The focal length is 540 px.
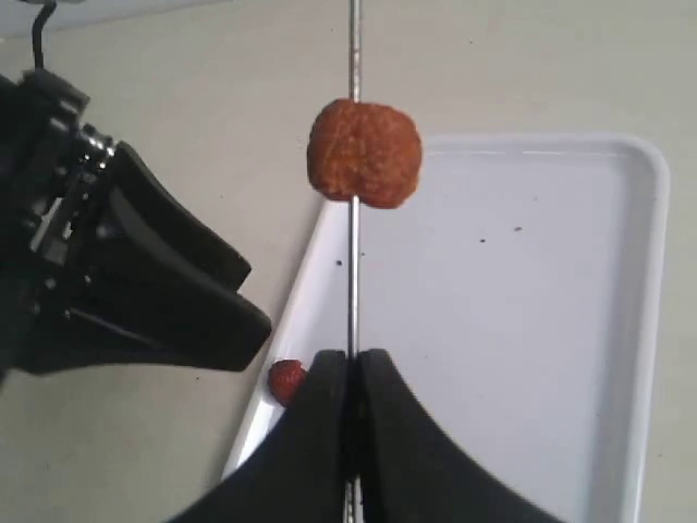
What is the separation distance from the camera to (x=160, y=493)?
0.32 meters

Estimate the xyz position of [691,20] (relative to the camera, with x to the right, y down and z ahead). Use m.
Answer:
(0.206, -0.132, 0.324)

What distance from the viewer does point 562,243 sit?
290mm

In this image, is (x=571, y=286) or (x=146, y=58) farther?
(x=146, y=58)

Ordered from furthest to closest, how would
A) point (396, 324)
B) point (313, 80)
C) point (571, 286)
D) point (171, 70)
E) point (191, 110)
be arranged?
point (171, 70) > point (191, 110) > point (313, 80) > point (396, 324) > point (571, 286)

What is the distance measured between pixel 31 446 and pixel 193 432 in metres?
0.14

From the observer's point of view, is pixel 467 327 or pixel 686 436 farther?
pixel 467 327

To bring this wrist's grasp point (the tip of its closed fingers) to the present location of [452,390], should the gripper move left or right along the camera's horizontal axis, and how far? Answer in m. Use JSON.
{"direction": "right", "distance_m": 0.053}

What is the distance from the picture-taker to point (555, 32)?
0.36 m

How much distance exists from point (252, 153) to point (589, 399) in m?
0.30

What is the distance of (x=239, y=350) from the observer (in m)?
0.19

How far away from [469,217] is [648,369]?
0.399ft

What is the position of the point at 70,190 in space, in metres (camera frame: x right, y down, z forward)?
(-0.093, -0.017, 0.183)

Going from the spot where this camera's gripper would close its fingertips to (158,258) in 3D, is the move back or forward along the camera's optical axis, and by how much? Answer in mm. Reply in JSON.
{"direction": "forward", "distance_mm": 58}

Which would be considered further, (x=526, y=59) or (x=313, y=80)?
(x=313, y=80)

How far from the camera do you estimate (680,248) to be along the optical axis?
0.27 meters

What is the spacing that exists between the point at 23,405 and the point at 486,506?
16.85 inches

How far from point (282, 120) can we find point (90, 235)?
0.28 metres

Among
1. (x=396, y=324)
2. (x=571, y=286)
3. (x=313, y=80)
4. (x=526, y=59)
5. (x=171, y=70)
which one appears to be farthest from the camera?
(x=171, y=70)

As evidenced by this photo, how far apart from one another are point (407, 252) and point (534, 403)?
111 mm

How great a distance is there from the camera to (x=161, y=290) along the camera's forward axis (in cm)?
17.9

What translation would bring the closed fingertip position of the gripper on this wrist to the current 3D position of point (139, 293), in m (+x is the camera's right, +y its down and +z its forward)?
(-0.070, -0.016, 0.058)

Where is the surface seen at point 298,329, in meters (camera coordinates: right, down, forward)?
(-0.030, 0.055, 0.329)

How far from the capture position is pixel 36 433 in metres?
0.38

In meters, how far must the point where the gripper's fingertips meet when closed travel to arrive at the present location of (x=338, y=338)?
0.20

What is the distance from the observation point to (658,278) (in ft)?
0.86

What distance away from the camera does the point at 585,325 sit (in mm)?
266
